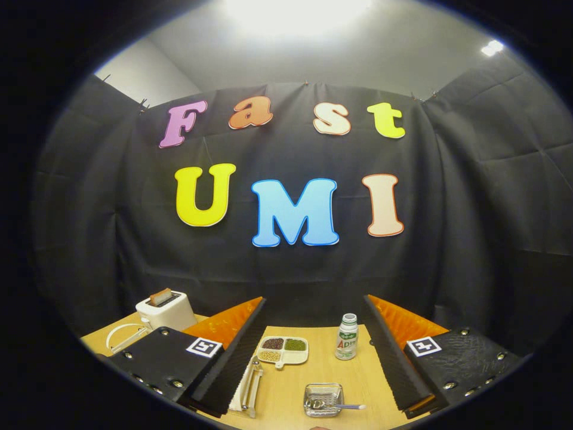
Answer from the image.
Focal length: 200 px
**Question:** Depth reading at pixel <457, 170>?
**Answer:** 58.4 cm

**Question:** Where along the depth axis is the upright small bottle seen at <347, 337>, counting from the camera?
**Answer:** 37.6 cm

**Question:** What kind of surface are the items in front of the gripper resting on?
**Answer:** A light wooden tabletop

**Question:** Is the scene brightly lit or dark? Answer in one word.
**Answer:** Bright

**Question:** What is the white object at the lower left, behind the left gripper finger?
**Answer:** A toaster

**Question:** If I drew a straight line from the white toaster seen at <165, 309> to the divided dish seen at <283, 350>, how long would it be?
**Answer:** 39.3 cm

